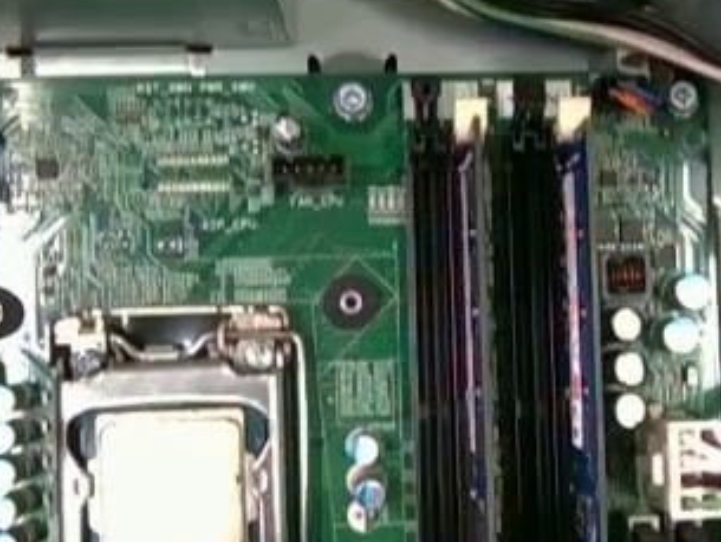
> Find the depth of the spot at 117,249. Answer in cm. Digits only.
20.7
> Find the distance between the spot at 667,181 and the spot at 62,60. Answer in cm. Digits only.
13.7
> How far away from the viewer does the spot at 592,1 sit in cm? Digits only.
21.9
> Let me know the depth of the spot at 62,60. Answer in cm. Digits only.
21.6
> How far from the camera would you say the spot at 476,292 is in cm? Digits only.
19.6
